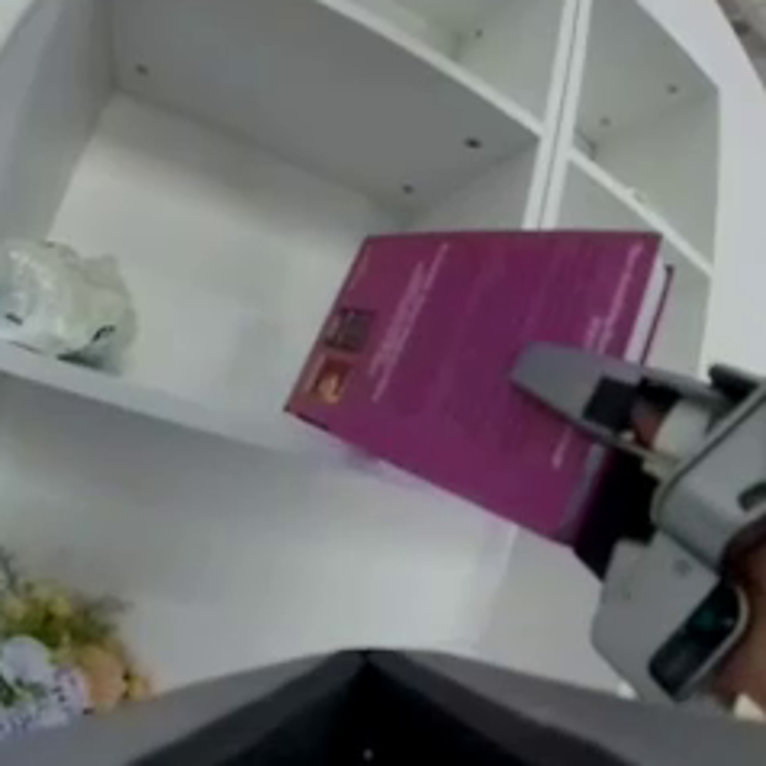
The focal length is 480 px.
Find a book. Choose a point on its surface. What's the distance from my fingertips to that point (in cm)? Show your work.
Where the fingertips would meet: at (376, 636), depth ≈ 11.0 cm
Book: at (410, 365), depth ≈ 30.2 cm
Ahead = object depth − fingertip depth = 30.2 − 11.0 = 19.2 cm
Right of the fingertips ≈ 3.4 cm
Down from the fingertips ≈ -8.4 cm
Total distance = √(ahead² + right² + down²) = √(19.2² + 3.4² + (-8.4)²) = 21.2 cm
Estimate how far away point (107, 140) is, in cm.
45.9
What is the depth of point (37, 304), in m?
0.333
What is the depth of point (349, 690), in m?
0.092
